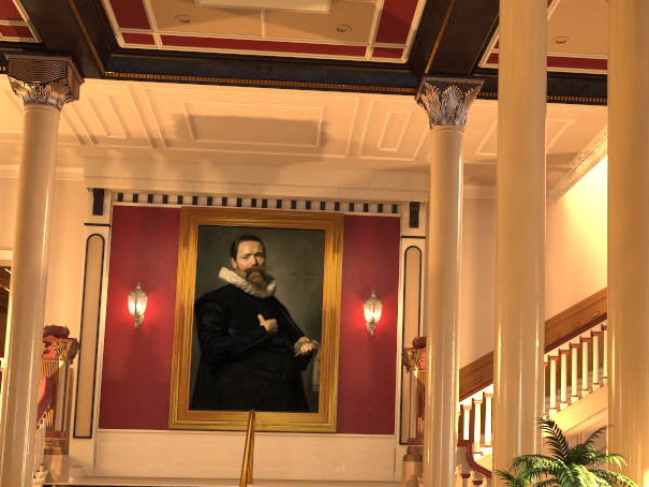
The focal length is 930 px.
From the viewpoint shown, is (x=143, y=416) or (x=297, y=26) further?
(x=143, y=416)

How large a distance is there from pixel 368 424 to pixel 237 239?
3.54 m

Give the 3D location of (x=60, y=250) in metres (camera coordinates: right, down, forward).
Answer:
(-4.09, 0.13, 14.82)

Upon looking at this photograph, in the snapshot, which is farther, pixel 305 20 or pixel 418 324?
pixel 418 324

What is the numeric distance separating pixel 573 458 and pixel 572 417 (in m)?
5.42

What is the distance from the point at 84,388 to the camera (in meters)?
14.0

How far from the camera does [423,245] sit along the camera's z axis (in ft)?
48.3

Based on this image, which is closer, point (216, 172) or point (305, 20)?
point (305, 20)

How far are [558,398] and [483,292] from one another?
221cm

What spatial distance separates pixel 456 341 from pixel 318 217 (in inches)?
221

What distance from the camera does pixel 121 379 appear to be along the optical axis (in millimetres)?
14164

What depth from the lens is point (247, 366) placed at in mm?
14267

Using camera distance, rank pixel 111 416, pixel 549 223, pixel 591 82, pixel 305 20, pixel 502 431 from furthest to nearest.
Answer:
pixel 549 223
pixel 111 416
pixel 591 82
pixel 305 20
pixel 502 431

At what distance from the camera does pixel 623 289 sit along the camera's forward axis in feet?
21.3

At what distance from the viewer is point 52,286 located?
1468 cm

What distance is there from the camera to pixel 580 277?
15.1 metres

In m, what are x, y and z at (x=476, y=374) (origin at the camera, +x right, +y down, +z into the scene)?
(2.46, 2.09, 14.63)

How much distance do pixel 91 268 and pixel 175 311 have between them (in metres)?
1.42

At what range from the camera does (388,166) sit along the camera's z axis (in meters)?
14.5

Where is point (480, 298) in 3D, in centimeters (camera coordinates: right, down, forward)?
(253, 89, 1493)

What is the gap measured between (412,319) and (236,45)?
228 inches

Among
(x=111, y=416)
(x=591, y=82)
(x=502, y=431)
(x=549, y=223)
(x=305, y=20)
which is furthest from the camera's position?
(x=549, y=223)

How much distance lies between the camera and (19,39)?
33.8ft
